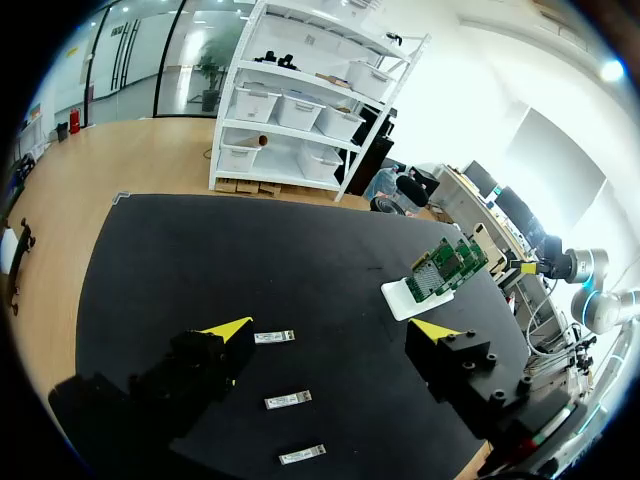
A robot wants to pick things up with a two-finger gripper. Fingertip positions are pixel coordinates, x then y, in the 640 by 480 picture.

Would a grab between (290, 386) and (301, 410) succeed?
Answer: Yes

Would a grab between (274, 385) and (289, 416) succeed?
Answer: Yes

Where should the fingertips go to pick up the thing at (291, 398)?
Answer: [[283, 386], [291, 413]]

